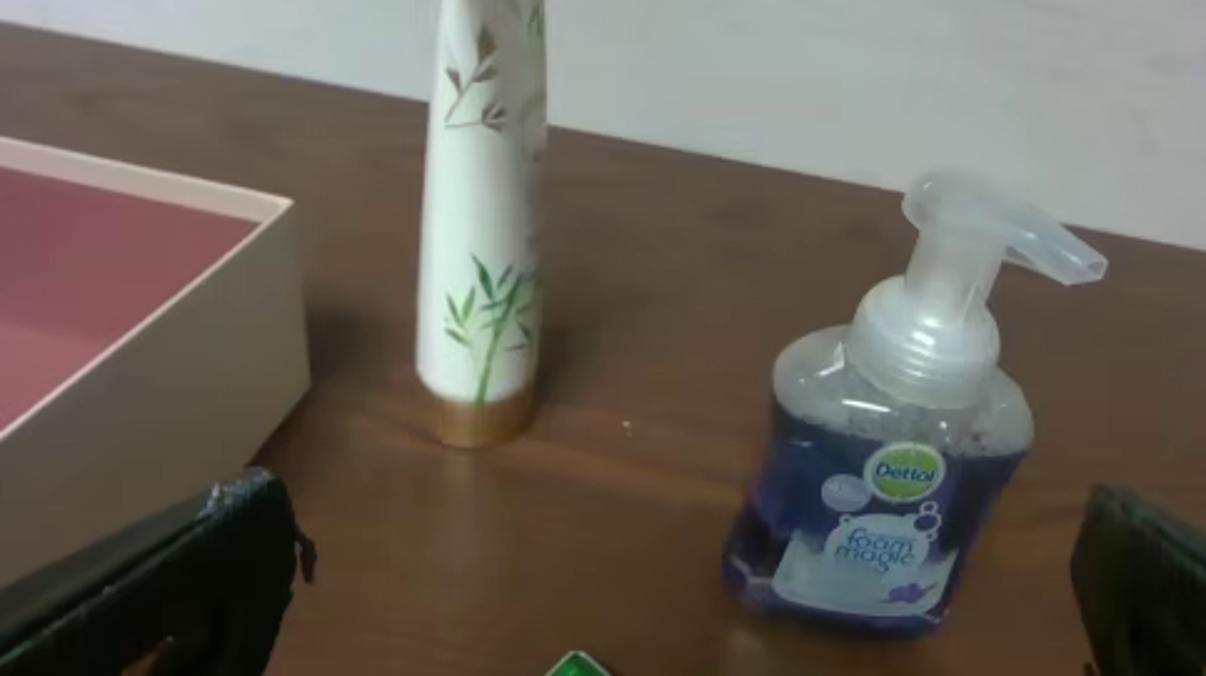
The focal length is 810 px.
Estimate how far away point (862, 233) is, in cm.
54.8
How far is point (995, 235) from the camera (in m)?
0.209
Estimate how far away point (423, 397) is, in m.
0.350
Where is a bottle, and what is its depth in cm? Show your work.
Position in the image: (900, 415)
Edges: (784, 352), (1014, 467)
Size in pixels = sqrt((1014 - 784)**2 + (467 - 352)**2) = 257 px
Actual size ~ 7.5 cm
Distance = focal length * actual size / size in pixels = 810 * 7.5 / 257 = 23.6 cm
